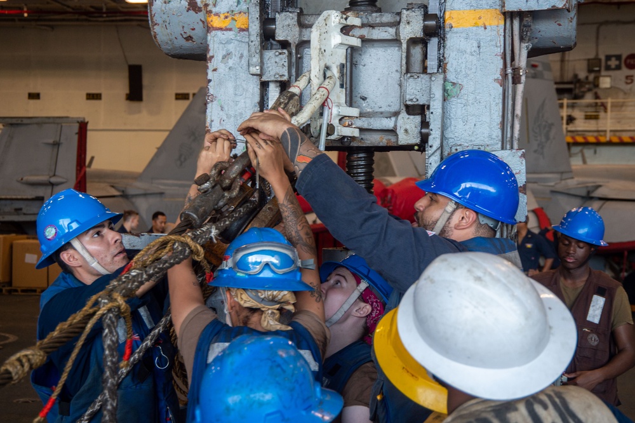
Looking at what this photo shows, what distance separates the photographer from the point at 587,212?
3.96 m

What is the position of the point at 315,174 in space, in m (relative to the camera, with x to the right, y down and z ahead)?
(-0.01, -0.11, 1.87)

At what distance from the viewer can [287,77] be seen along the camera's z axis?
2338 millimetres

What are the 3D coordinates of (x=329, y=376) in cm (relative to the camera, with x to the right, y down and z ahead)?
(4, 60, 229)

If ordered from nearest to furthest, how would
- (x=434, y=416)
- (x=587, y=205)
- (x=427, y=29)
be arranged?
(x=434, y=416) → (x=427, y=29) → (x=587, y=205)

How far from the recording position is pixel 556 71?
56.2ft

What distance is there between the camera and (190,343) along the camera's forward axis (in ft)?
5.94

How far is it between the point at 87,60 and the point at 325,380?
710 inches

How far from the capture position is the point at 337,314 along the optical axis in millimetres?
2408

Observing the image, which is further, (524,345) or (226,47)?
(226,47)

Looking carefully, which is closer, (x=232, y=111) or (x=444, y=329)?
(x=444, y=329)

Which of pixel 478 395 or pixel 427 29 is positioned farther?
pixel 427 29

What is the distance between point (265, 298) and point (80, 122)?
960 centimetres

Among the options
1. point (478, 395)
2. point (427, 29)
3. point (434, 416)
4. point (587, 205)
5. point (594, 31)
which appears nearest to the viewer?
point (478, 395)

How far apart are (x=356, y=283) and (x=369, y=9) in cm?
106

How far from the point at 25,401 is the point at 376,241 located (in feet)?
15.7

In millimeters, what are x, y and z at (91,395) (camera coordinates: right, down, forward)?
(-778, 632, 2148)

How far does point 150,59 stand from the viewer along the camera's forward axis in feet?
59.8

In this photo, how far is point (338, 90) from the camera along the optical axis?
224 cm

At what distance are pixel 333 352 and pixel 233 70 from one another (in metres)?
1.17

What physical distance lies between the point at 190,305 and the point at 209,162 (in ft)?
1.79

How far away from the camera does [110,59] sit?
717 inches

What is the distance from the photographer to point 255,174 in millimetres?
2191
